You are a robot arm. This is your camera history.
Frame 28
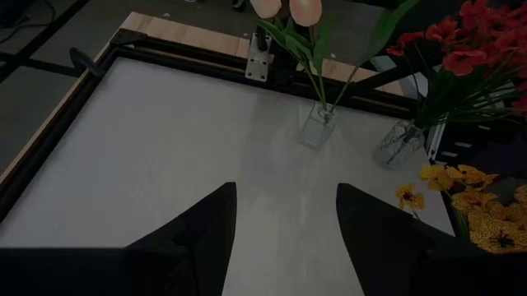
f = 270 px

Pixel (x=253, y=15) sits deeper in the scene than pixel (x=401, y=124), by 195.5 cm.
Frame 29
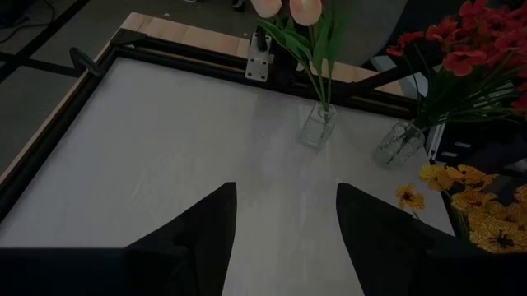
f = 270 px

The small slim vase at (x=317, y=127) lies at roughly 51.0 cm from the camera.
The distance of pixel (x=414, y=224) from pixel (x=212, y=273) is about 5.6 cm.
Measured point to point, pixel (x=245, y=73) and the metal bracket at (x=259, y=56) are 7.6 cm apart.
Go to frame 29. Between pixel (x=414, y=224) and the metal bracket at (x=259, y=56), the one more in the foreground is pixel (x=414, y=224).
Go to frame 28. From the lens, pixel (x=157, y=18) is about 69.0 cm away.
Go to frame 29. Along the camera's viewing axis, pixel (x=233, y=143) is 51.8 cm out.
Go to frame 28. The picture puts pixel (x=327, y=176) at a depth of 52.0 cm.
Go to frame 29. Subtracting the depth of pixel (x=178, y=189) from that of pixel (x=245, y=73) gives 17.2 cm.
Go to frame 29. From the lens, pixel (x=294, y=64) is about 58.3 cm away.
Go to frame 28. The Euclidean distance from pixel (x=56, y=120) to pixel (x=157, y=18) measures 38.6 cm.
